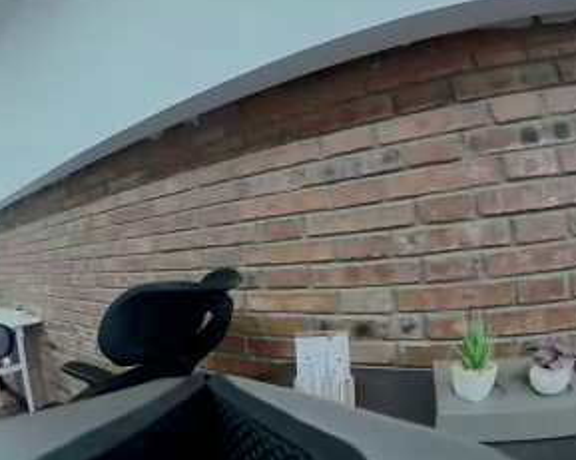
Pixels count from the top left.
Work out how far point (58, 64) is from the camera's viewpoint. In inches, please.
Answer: That's 35 inches.
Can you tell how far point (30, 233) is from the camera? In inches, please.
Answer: Roughly 48 inches from the viewpoint.
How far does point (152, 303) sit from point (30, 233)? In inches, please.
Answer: Straight line: 55 inches.
